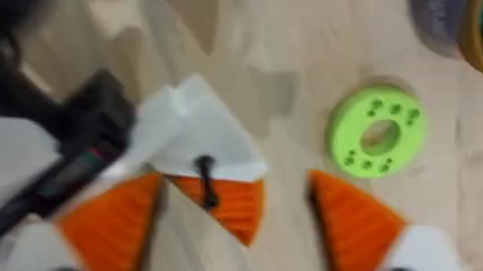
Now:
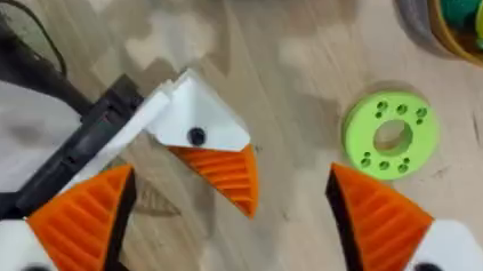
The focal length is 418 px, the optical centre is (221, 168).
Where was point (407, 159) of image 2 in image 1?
[389, 159]
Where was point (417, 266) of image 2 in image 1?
on the gripper
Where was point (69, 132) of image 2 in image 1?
[47, 170]
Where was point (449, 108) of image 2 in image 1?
[437, 108]
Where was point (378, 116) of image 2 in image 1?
[370, 115]
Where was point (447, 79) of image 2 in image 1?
[441, 79]
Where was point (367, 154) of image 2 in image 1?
[351, 153]
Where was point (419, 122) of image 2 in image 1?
[410, 124]
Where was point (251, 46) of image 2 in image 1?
[243, 23]
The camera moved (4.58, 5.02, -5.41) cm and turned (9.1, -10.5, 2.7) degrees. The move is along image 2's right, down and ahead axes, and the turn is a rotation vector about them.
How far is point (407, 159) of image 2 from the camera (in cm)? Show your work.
Same point in image 1: (389, 159)
Lens distortion: small
With the camera's turn undone = (389, 159) rotated by (-9.1, 10.5, -2.7) degrees = (489, 218)
Disparity in x = 489 - 407 = 82 px
Pixels from centre = 489 - 221 = 268 px
Depth = (focal length * move right - pixels from centre * move ahead) / disparity = (418 * 4.58 - 268 * (-5.41)) / 82 = (1914.44 - (-1449.88)) / 82 = 3364.32 / 82 = 41.0 cm
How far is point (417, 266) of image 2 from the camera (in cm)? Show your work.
Same point in image 1: it moves with the camera, so can't triangulate
Depth by eye ~ 11.9 cm
